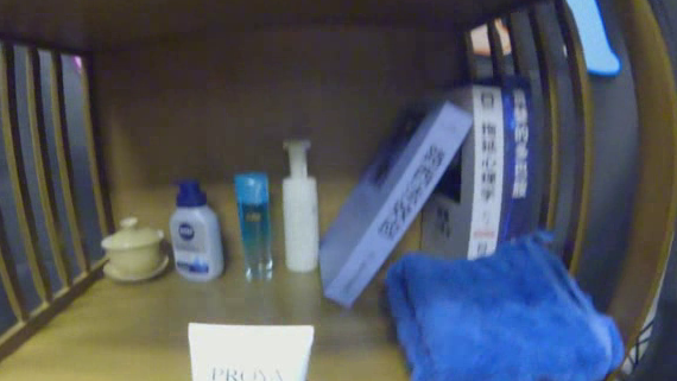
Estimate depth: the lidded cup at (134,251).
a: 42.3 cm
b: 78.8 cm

a

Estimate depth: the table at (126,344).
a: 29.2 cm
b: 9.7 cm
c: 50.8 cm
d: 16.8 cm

a

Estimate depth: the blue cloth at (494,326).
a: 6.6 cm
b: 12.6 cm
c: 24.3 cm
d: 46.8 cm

c

